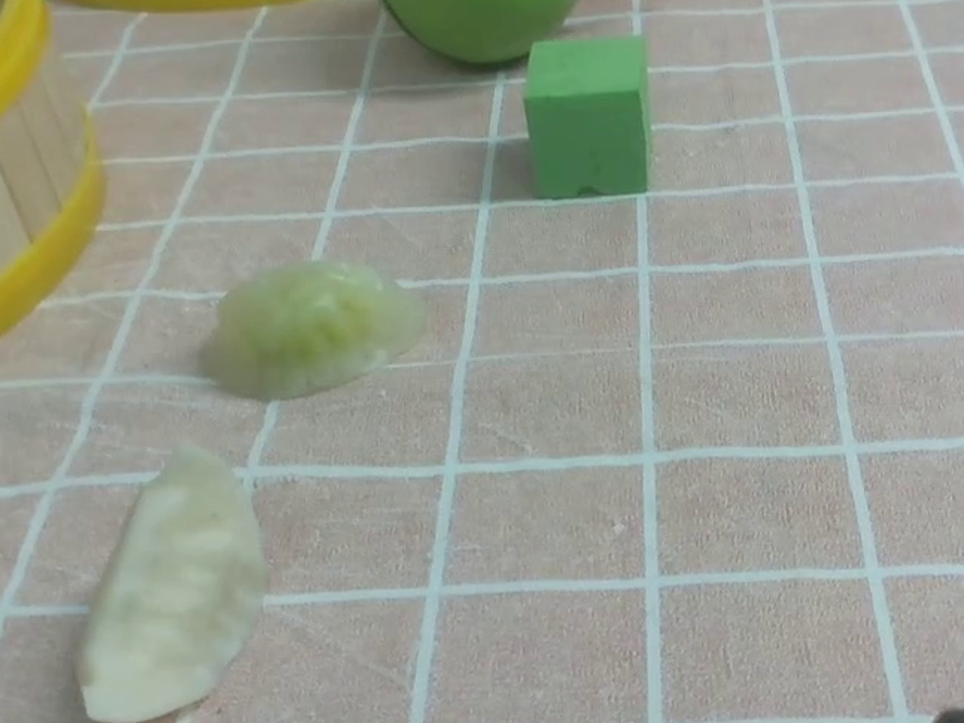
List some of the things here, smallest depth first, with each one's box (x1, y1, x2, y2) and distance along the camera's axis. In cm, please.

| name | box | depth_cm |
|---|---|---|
| pale green lump | [201, 261, 426, 401] | 34.2 |
| green cube | [524, 36, 651, 198] | 38.7 |

